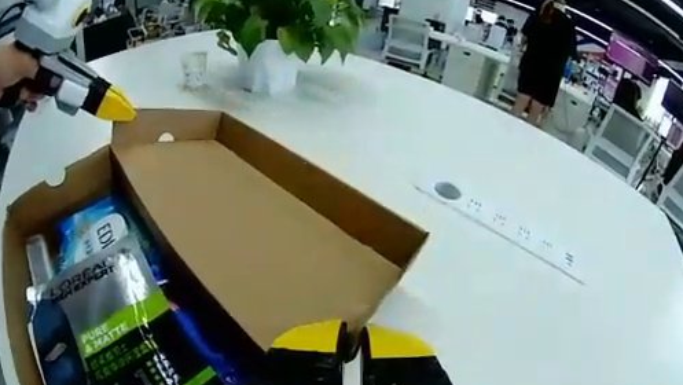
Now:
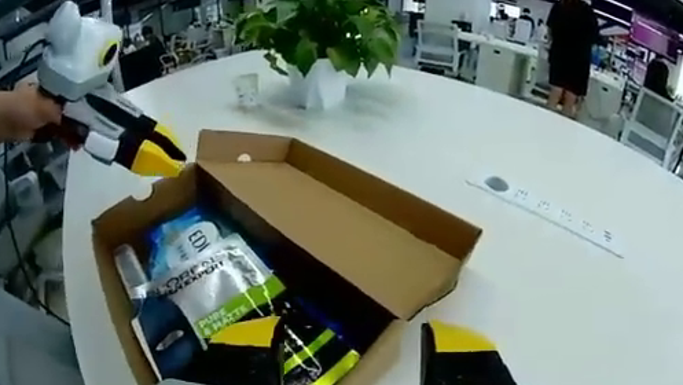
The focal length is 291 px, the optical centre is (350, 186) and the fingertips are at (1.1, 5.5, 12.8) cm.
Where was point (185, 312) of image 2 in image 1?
[71, 323]
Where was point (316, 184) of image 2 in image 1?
[246, 168]
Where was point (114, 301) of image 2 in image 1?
[12, 301]
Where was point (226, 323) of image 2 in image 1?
[106, 342]
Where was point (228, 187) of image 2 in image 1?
[130, 179]
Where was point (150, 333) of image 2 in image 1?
[40, 342]
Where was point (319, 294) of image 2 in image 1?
[207, 318]
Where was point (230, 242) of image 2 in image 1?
[125, 244]
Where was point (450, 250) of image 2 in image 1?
[389, 256]
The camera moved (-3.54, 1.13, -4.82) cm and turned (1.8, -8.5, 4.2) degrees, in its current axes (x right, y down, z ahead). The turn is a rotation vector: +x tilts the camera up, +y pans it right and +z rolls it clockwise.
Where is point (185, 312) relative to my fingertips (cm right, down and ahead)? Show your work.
Match in image 1: (71, 323)
Lens distortion: too large to triangulate
Depth by eye ≈ 17.5 cm
Right of the camera ≈ -12.2 cm
Down from the camera ≈ 9.3 cm
From the fingertips = (right, down, depth) − fingertips = (-12.2, 9.3, 17.5) − (1.1, 5.5, 12.8) = (-13.3, 3.8, 4.7) cm
Between the fingers? no
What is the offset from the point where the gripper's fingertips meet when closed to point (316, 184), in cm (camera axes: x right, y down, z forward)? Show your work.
Match in image 1: (246, 168)
Lens distortion: too large to triangulate
Depth by eye ≈ 38.1 cm
Right of the camera = (x − centre x) × depth / focal length = (316 − 350) × 38.1 / 291 = -4.5 cm
Down from the camera = (y − centre y) × depth / focal length = (184 − 186) × 38.1 / 291 = -0.3 cm
From the fingertips = (right, down, depth) − fingertips = (-4.5, -0.3, 38.1) − (1.1, 5.5, 12.8) = (-5.6, -5.8, 25.3) cm
Between the fingers? no
